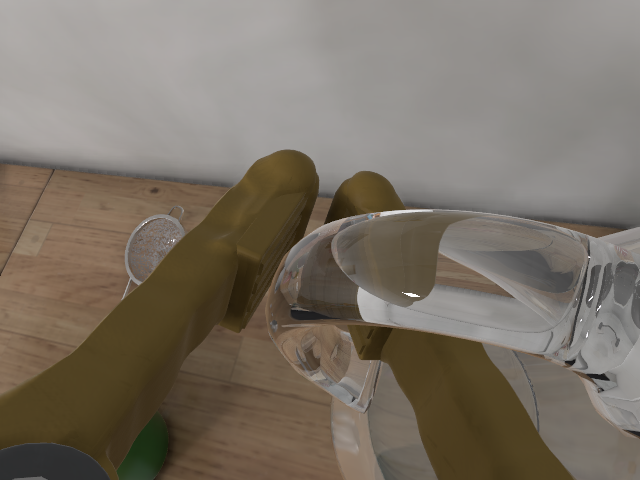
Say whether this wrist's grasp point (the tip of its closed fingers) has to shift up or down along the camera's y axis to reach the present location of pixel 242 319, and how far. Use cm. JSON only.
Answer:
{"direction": "down", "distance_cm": 2.5}

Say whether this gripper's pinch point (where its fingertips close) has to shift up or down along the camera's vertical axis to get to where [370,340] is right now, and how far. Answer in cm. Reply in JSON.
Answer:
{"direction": "down", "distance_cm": 3.0}

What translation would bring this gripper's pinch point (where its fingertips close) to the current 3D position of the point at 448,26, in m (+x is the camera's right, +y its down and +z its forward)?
(0.075, -0.114, 0.161)

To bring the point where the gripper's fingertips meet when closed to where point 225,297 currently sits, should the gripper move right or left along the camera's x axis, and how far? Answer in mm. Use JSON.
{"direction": "left", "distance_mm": 18}

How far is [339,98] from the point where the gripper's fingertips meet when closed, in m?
0.261

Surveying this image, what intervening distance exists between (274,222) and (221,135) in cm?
38.0

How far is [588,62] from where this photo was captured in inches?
11.66

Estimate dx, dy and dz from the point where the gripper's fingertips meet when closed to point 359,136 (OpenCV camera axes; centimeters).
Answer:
(3.2, -7.5, 28.0)

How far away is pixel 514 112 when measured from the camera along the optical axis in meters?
0.348

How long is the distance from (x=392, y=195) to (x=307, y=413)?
345 mm

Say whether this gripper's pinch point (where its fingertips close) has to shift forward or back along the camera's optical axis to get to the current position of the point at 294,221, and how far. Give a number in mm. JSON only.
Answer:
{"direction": "back", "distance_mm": 21}

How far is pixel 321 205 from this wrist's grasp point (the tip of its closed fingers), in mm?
381

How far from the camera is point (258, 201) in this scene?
0.359ft

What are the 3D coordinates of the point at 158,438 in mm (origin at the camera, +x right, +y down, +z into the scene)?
(-133, 164, 425)

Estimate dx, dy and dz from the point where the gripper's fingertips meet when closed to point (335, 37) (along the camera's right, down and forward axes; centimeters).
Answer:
(1.0, -11.9, 19.0)

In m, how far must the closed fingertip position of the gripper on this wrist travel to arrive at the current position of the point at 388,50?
0.223

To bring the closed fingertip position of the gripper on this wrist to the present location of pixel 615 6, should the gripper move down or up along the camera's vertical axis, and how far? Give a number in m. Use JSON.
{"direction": "up", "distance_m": 0.110}

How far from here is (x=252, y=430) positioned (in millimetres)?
434

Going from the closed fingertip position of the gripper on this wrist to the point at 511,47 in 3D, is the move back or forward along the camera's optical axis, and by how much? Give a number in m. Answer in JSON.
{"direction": "forward", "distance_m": 0.164}

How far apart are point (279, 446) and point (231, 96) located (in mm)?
286
